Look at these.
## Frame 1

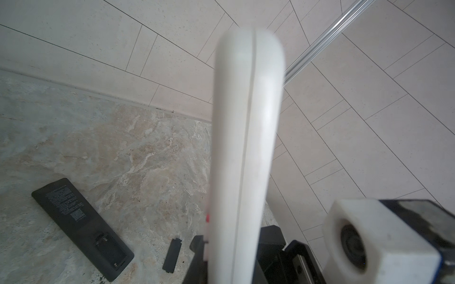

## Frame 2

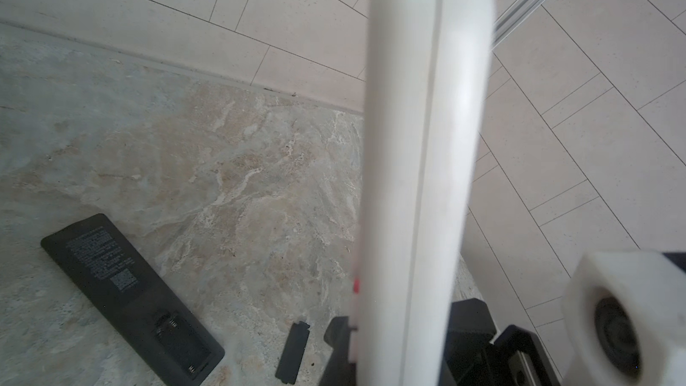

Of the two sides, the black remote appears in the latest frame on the left.
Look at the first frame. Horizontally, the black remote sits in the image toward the left.
